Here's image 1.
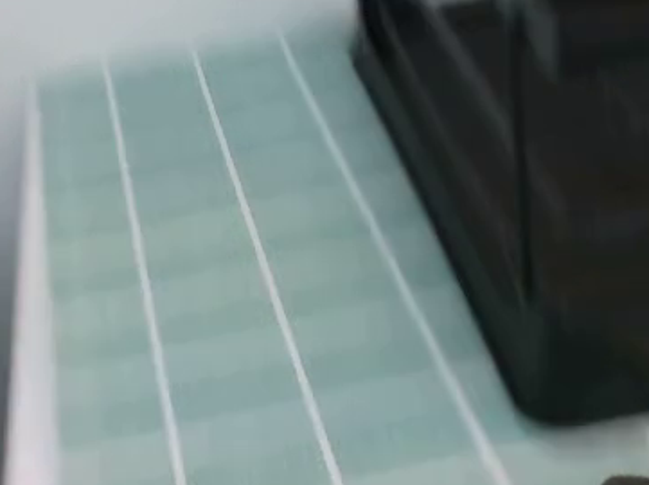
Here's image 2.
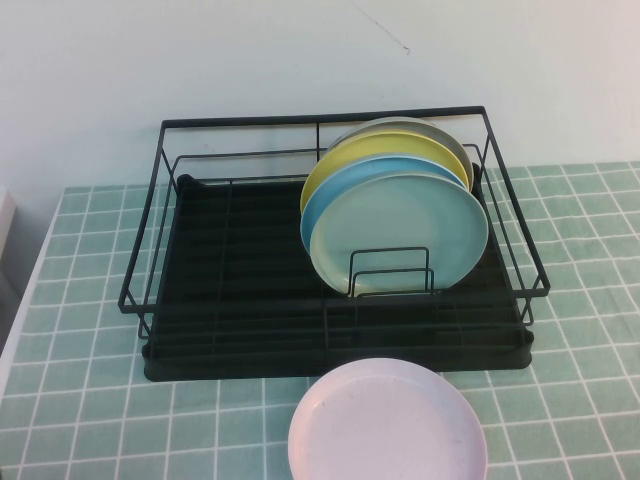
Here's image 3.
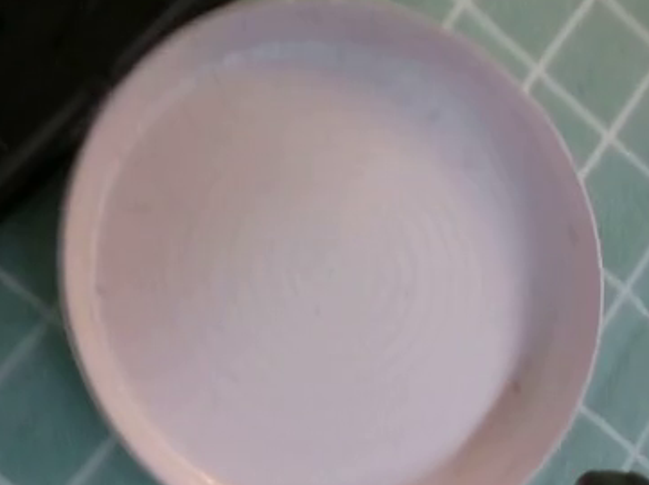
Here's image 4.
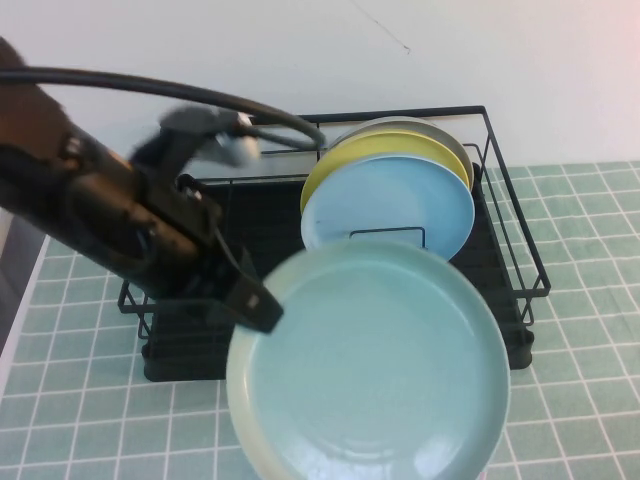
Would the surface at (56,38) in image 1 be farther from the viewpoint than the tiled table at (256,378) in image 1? yes
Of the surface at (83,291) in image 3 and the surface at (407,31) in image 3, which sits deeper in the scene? The more distant is the surface at (407,31) in image 3.
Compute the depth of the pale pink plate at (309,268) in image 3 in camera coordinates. 36.1 centimeters or so.
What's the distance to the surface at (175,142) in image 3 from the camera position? It's roughly 34.7 centimeters from the lens.
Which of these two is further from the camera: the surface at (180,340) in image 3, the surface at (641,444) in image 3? The surface at (641,444) in image 3, it's more distant.
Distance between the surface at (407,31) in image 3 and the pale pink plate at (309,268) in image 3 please About 8.9 centimeters apart.
